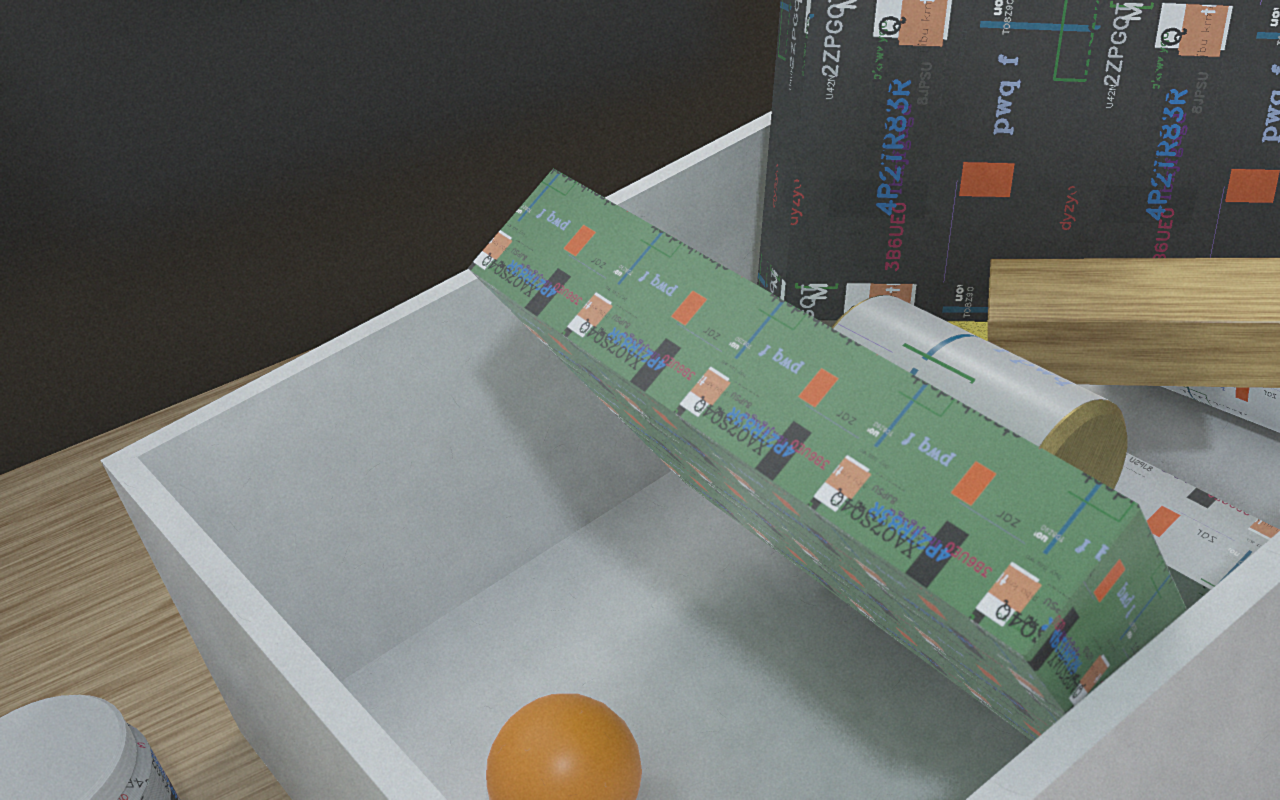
Along the optical axis, the surface at 312,441 is offset behind the box seen at 843,459 by 21.8 centimeters.
Of the surface at 625,257 and the surface at 333,299, the more distant from the viewpoint is the surface at 333,299.
The estimated depth of the surface at 1036,367 from the camera is 56.8 centimeters.
The depth of the surface at 683,126 is 106.8 centimeters.
The 3D distance between the surface at 188,442 and the box seen at 843,459 comes to 31.6 centimeters.
The camera sees the surface at 188,442 at a depth of 62.0 centimeters.
